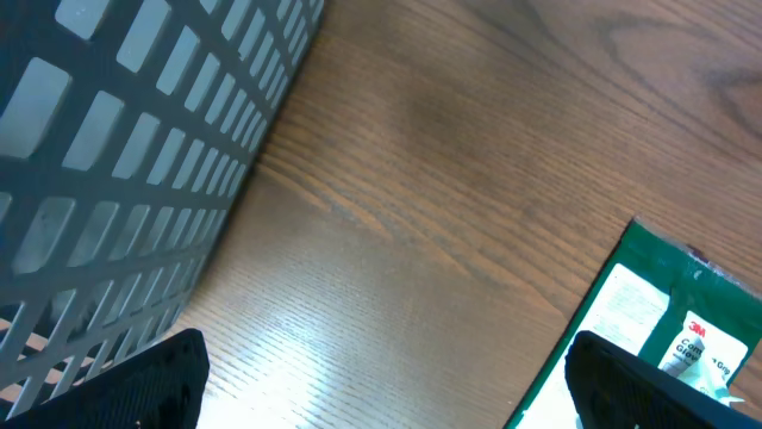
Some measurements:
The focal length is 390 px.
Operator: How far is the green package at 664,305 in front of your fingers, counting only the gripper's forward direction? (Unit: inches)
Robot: Approx. 7.3 in.
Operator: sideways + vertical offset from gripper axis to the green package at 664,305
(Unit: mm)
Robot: The gripper should go 237 mm to the right and 138 mm down.
